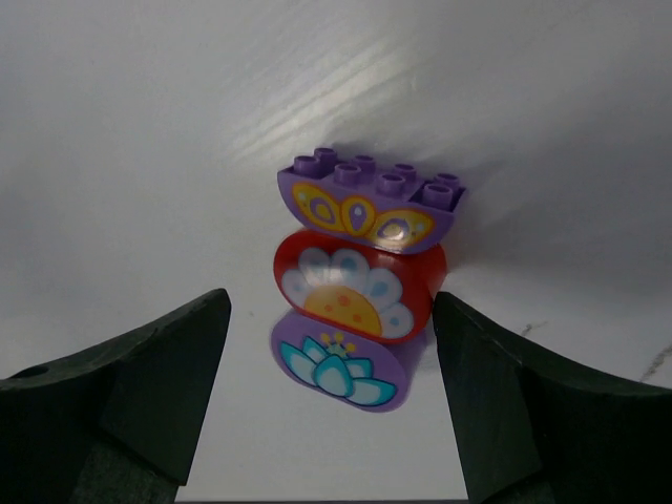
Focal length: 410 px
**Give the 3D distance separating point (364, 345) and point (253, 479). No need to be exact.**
About 19 cm

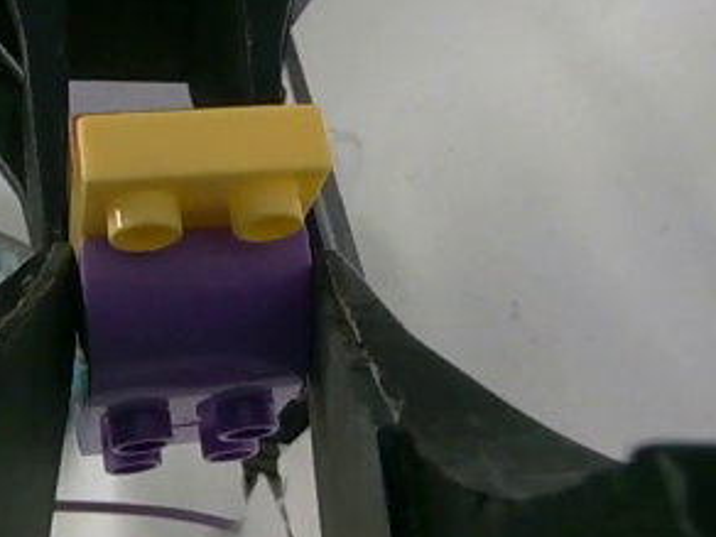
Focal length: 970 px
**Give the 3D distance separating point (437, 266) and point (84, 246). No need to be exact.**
About 40 cm

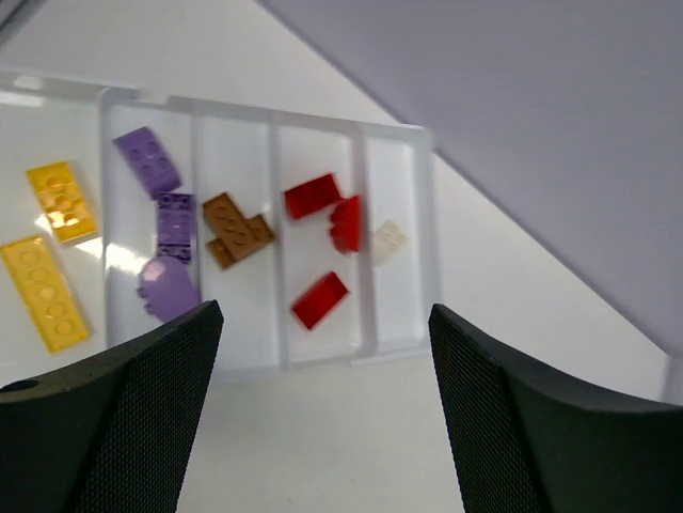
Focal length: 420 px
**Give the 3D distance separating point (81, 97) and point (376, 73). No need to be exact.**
About 30 cm

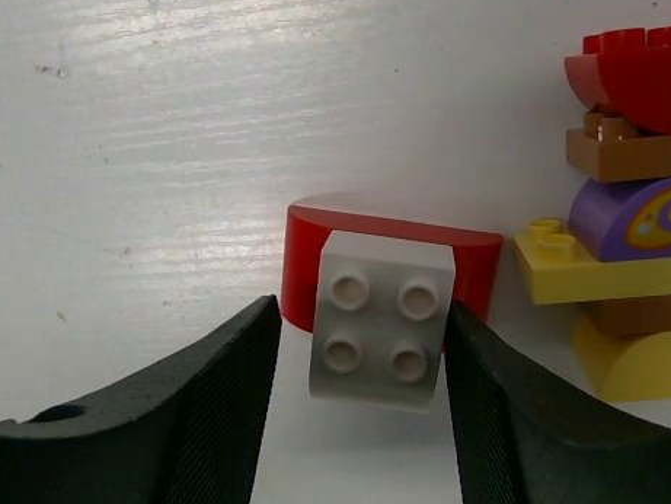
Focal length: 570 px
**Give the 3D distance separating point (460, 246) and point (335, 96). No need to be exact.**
About 5 cm

